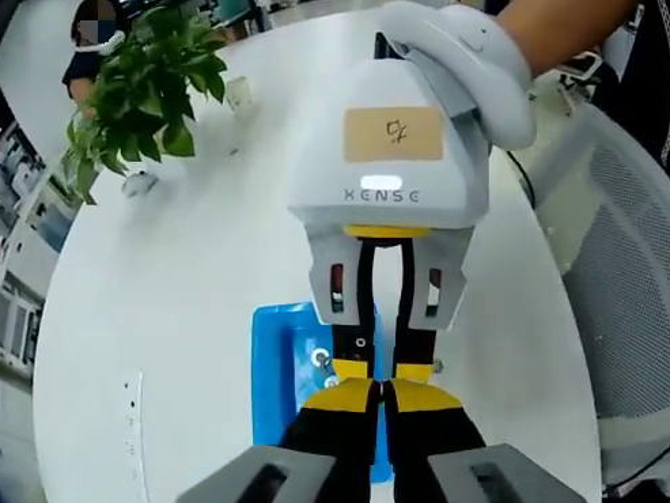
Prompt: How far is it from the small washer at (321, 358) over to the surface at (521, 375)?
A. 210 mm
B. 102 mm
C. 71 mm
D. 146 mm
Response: A

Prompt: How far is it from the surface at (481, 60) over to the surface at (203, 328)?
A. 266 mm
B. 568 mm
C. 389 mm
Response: C

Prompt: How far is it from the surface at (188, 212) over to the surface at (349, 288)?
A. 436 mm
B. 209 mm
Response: A

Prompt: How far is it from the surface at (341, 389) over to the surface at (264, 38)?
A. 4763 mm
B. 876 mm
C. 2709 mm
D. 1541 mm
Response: D

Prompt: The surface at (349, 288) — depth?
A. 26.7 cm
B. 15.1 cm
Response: B

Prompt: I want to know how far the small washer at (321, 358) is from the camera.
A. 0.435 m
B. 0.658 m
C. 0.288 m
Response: C

